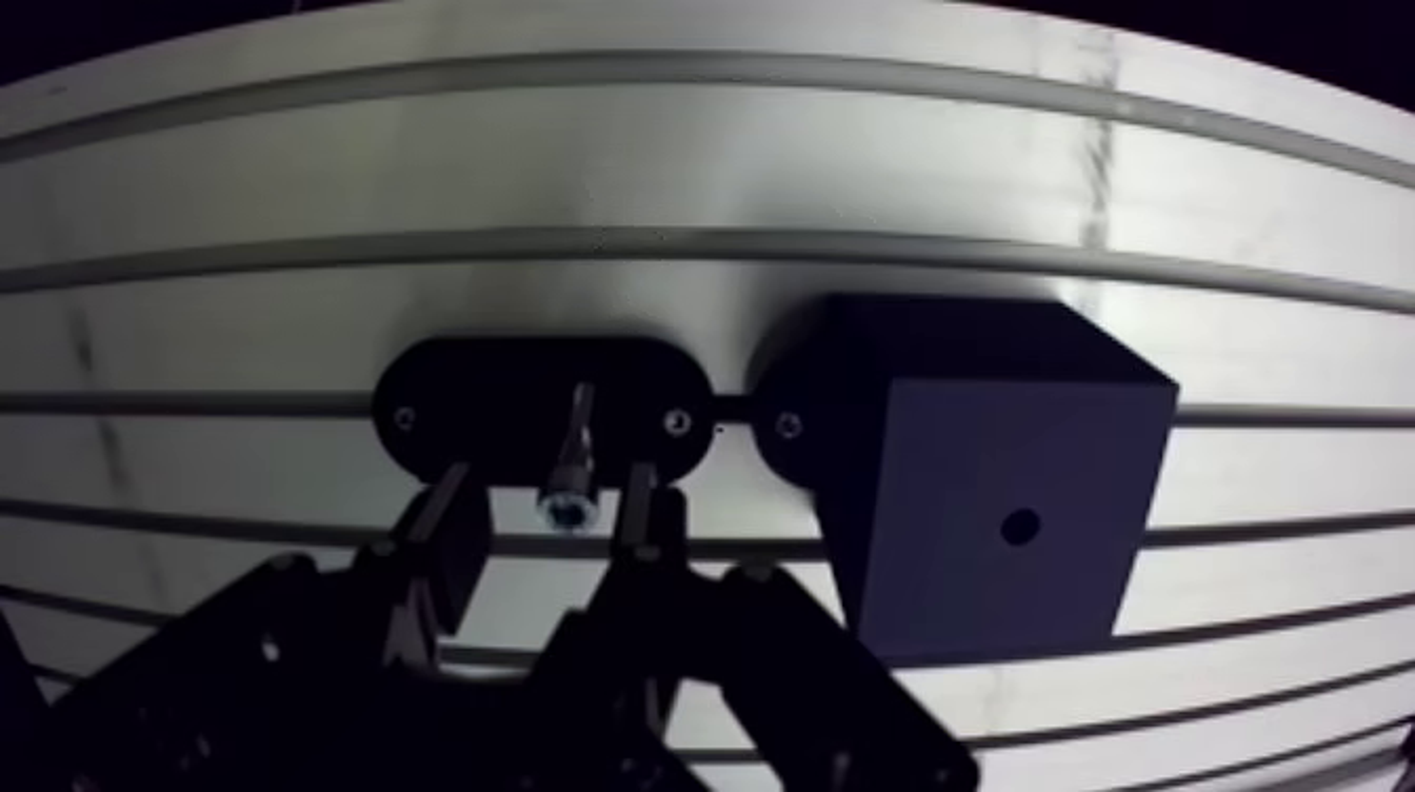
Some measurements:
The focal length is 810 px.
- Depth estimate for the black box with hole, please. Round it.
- 17 cm.
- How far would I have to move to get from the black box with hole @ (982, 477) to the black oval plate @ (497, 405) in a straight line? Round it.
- 13 cm.
